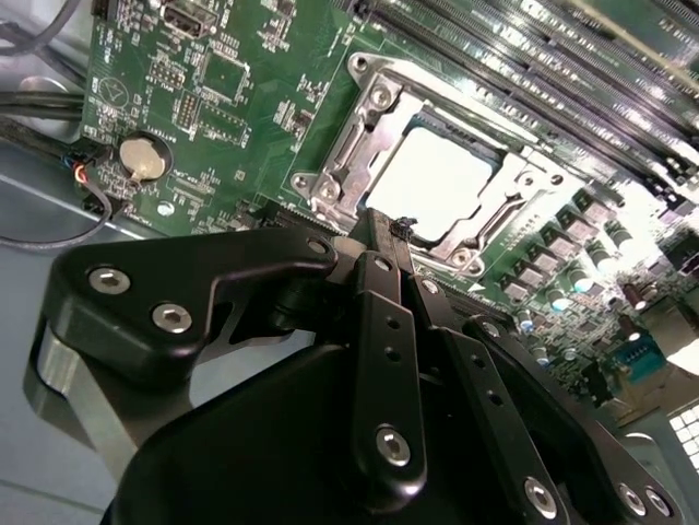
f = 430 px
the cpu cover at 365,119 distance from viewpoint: 6.7 in
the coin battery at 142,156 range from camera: 7.4 in
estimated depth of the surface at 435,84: 6.4 in
